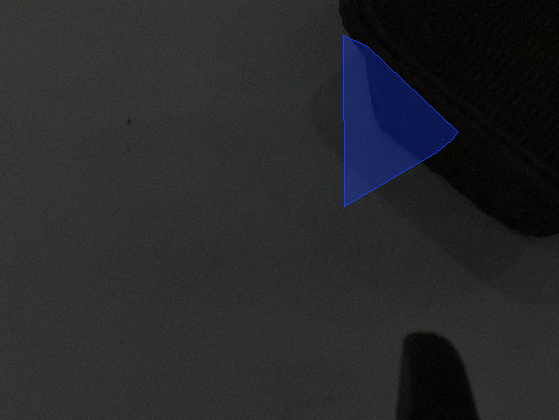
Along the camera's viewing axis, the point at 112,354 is 0.431 m out.
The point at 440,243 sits 0.461 m from the camera.
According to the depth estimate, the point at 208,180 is 0.481 m from the camera.
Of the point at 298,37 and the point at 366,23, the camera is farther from the point at 298,37.
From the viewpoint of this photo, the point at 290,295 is 0.446 m away.
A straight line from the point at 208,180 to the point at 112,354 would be 0.120 m long.
